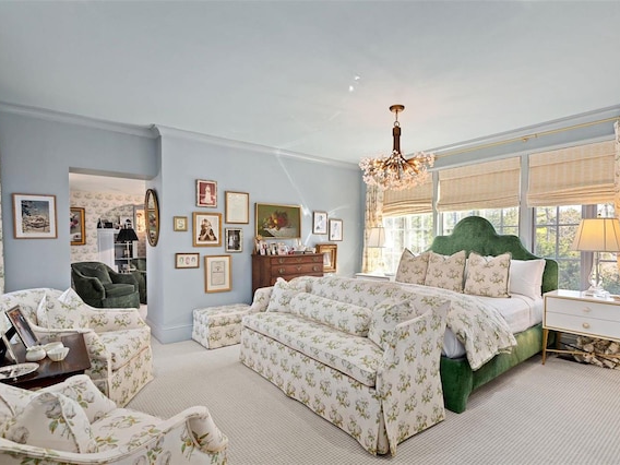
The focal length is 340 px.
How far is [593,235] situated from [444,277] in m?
1.54

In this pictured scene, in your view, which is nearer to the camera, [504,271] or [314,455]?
[314,455]

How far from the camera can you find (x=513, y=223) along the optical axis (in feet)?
14.8

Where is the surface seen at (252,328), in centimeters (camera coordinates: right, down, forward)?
(-58, 97, 346)

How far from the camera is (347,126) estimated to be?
4.07 m

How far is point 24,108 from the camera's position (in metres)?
3.66

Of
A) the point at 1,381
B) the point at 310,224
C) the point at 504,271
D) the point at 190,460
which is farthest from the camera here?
the point at 310,224

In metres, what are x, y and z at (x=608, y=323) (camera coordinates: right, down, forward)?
(2.79, 0.85, 3.06)

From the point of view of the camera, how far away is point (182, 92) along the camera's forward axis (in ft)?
10.5

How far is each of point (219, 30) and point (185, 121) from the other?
6.67 ft

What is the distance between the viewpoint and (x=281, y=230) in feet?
17.7

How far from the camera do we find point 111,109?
370 centimetres

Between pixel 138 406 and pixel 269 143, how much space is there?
355 cm

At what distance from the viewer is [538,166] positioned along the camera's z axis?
13.6 feet

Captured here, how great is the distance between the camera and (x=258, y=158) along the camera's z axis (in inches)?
203

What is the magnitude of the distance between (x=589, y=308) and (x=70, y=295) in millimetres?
4878

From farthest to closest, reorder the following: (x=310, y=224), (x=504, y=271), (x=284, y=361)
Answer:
(x=310, y=224) → (x=504, y=271) → (x=284, y=361)

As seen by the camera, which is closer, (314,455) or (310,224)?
(314,455)

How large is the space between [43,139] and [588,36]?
504 cm

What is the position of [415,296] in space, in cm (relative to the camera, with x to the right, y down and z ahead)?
(81, 49, 255)

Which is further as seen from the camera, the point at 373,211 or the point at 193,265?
the point at 373,211

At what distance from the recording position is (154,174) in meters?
4.54

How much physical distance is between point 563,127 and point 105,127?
17.9ft
